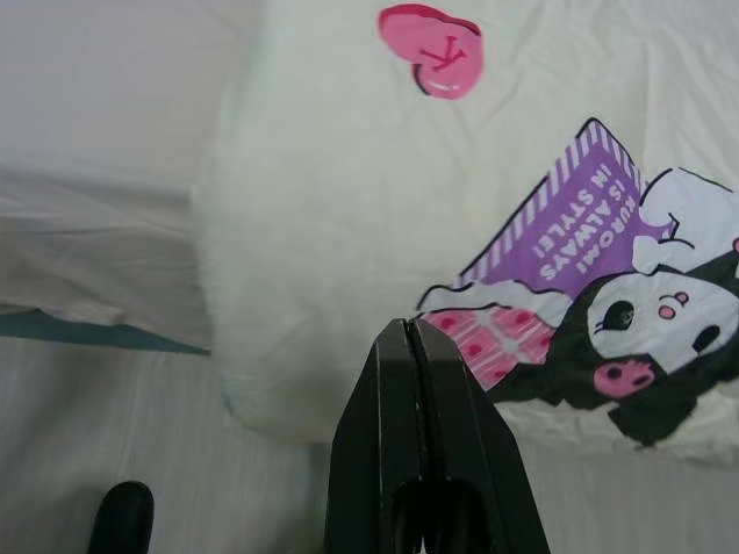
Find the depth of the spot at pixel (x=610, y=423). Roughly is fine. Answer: 0.36 metres
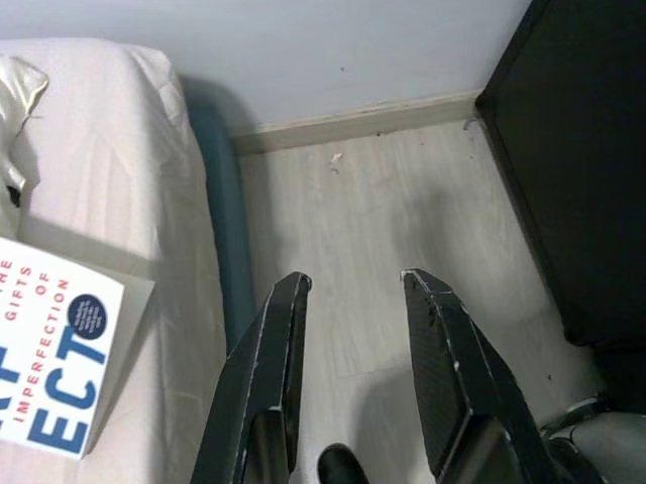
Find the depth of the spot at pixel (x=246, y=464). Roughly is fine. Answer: 0.06 metres
